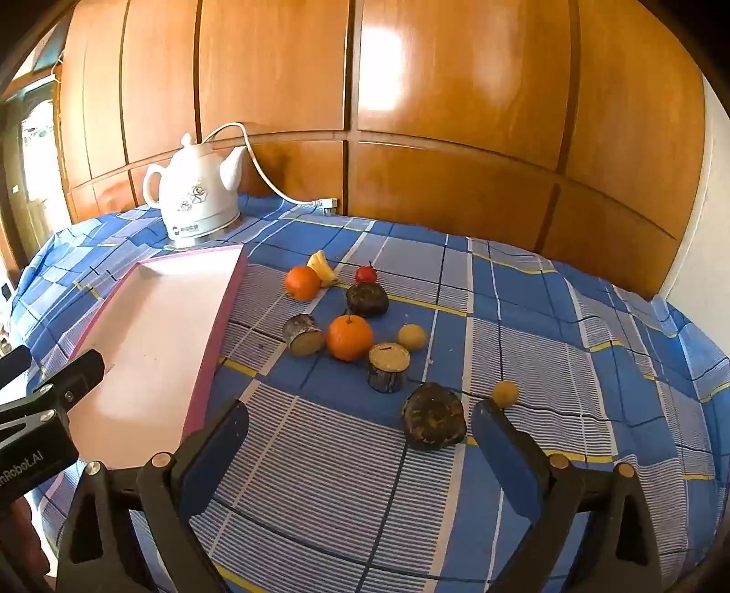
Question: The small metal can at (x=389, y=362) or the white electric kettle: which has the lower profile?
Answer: The small metal can

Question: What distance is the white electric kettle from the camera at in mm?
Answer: 370 mm

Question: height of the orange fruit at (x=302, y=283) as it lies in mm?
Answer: 32 mm

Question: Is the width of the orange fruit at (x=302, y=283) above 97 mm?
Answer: No

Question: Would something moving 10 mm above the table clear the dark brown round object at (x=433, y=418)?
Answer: No

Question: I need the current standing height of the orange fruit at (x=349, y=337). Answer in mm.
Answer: 31 mm

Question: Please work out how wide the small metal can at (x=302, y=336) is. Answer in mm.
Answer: 30 mm

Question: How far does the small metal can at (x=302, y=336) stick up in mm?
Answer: 30 mm

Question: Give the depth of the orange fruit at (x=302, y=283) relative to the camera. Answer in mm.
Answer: 291 mm

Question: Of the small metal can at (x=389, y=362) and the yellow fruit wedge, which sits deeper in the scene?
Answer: The yellow fruit wedge

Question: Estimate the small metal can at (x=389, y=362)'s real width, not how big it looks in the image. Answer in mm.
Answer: 30 mm

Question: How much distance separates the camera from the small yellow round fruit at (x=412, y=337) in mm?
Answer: 254 mm

